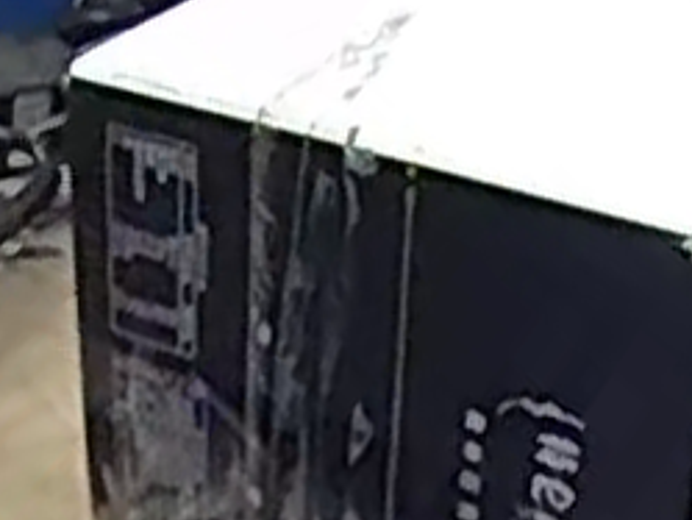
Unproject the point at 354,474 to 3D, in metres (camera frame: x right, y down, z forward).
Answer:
(0.002, 0.044, 0.410)

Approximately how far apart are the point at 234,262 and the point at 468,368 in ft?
0.185

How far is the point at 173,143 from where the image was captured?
1.337 ft

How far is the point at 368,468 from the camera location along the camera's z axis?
0.407 m

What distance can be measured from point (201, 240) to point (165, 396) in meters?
0.041

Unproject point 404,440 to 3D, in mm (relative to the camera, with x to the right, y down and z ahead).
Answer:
(12, 36, 400)

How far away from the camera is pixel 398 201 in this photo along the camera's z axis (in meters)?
0.382

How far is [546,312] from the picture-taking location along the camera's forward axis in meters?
0.371

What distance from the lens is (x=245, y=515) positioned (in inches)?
16.99

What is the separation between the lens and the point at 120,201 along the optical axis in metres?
0.420

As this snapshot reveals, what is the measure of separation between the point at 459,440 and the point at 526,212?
0.169 ft

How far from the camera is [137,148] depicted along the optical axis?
413 mm

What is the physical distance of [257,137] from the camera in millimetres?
396

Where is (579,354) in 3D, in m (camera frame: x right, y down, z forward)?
(0.043, 0.017, 0.369)

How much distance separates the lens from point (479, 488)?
0.393 metres
